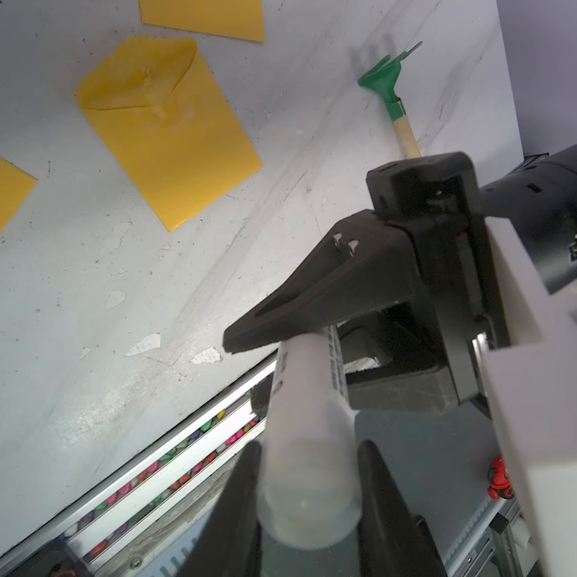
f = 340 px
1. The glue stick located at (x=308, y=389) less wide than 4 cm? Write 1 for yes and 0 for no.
1
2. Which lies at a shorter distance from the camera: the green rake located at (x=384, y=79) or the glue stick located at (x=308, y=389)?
The glue stick
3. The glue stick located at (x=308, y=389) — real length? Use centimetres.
6.0 cm
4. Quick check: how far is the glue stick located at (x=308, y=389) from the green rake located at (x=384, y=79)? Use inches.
16.0 in
